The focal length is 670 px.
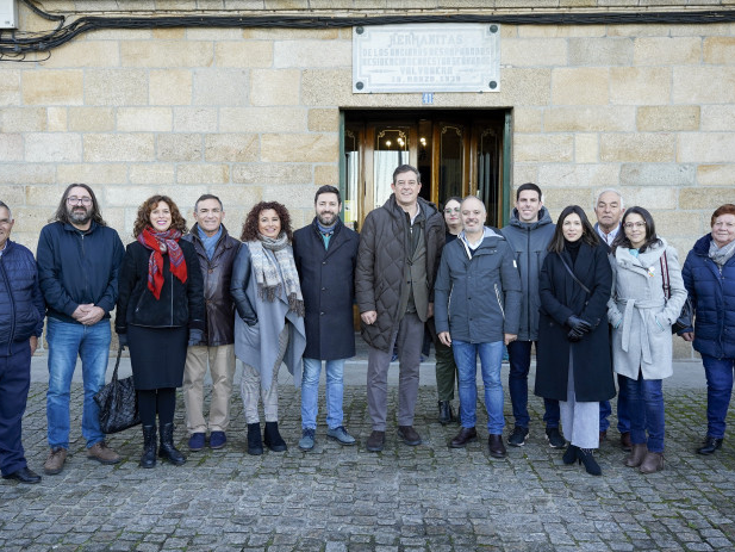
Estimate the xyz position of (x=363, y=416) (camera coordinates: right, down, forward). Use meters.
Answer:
(-0.03, 1.15, 5.49)

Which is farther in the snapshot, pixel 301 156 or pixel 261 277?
pixel 301 156

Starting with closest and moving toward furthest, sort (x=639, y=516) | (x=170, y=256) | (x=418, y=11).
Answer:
(x=639, y=516) → (x=170, y=256) → (x=418, y=11)

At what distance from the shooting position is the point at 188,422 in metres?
4.72

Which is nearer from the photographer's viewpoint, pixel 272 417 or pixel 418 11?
pixel 272 417

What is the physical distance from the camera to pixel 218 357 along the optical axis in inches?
187

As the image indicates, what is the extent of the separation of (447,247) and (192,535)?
2.52 m

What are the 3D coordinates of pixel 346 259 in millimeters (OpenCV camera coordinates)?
(-153, -119, 4775)

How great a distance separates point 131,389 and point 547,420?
2899mm

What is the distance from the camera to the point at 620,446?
4770mm

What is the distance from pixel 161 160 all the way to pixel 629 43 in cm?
528

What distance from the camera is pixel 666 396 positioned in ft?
20.1

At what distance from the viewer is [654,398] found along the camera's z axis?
435 centimetres

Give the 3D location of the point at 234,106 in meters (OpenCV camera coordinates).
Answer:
(-1.48, -1.88, 7.43)

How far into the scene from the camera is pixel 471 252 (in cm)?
470

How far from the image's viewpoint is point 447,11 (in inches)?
289

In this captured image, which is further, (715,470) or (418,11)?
(418,11)

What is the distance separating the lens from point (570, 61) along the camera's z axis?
289 inches

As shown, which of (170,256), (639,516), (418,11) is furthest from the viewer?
(418,11)

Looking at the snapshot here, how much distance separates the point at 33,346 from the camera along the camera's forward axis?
421 cm

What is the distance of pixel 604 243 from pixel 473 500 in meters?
1.90

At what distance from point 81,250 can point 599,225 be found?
3626 mm

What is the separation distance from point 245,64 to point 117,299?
3956mm
